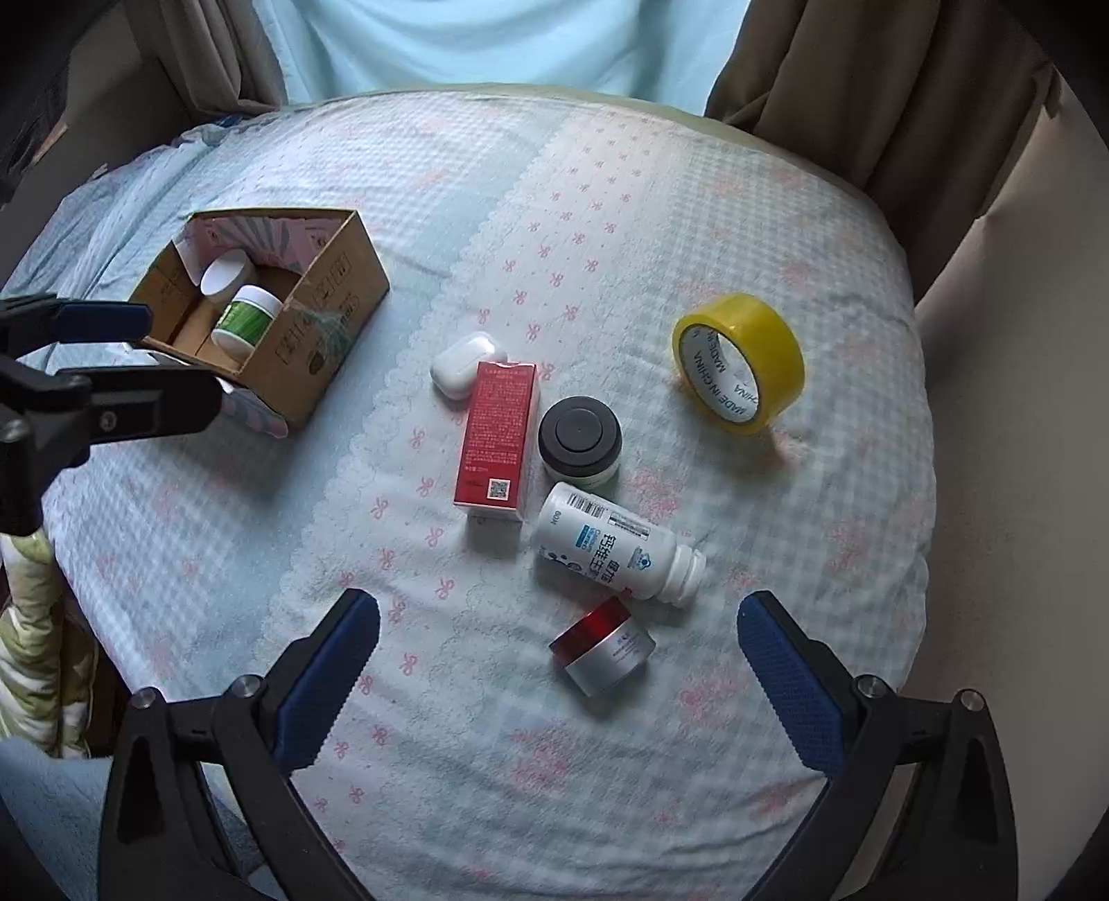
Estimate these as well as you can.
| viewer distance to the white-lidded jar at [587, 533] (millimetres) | 241 |
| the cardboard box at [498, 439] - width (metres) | 0.04 |
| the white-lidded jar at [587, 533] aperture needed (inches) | 2 |
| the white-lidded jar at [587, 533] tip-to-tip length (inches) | 4 |
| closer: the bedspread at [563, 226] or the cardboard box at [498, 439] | cardboard box |
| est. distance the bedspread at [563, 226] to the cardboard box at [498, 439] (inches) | 10 |
